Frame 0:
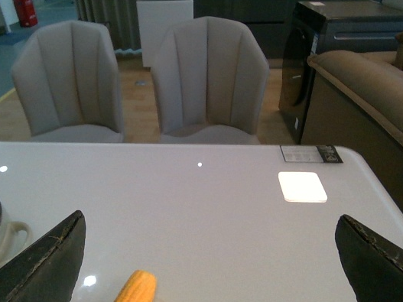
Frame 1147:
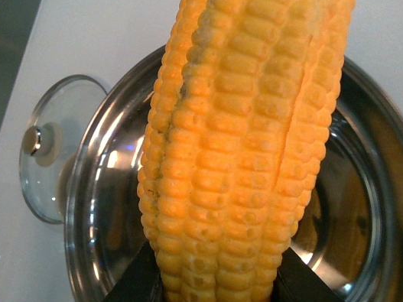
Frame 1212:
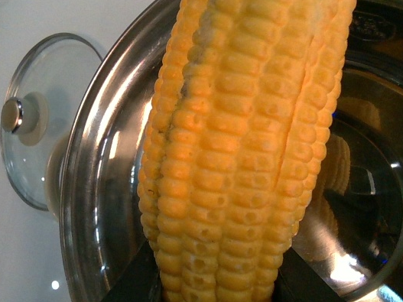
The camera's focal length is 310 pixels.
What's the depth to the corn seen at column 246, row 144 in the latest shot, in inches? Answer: About 2.6in.
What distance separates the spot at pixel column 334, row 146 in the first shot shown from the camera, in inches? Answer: About 31.2in.
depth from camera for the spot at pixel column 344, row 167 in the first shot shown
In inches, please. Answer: About 28.8in.
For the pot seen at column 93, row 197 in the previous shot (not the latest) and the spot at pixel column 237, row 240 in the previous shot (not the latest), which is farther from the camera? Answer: The pot seen at column 93, row 197 in the previous shot (not the latest).
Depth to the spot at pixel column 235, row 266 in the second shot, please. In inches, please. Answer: About 2.7in.
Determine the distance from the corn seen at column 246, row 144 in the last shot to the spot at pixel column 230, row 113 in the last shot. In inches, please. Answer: About 0.3in.
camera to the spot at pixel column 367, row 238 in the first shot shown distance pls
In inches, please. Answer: About 3.4in.
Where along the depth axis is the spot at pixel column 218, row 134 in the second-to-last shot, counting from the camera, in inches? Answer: About 2.7in.
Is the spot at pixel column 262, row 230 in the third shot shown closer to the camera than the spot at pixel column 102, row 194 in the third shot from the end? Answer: Yes.
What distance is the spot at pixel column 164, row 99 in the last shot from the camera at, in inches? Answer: About 2.8in.
